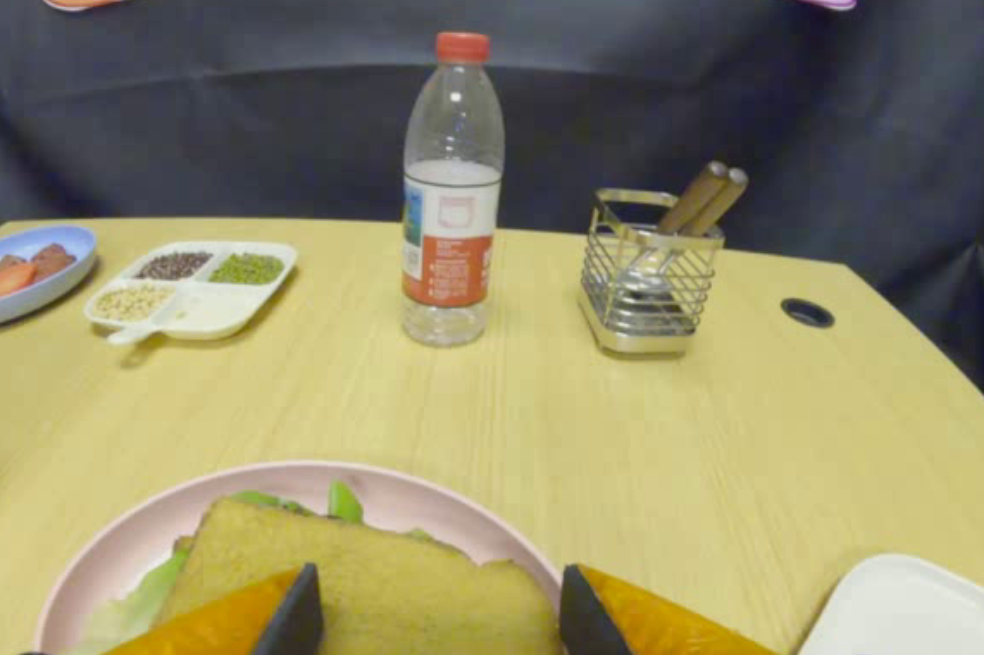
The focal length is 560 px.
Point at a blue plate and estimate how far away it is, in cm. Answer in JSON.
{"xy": [26, 295], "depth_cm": 36.5}
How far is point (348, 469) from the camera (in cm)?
23.5
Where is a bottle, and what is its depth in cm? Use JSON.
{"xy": [455, 131], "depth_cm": 30.7}
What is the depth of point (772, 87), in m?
0.600
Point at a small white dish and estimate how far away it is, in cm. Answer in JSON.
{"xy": [869, 623], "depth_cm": 16.9}
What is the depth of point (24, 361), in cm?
33.4
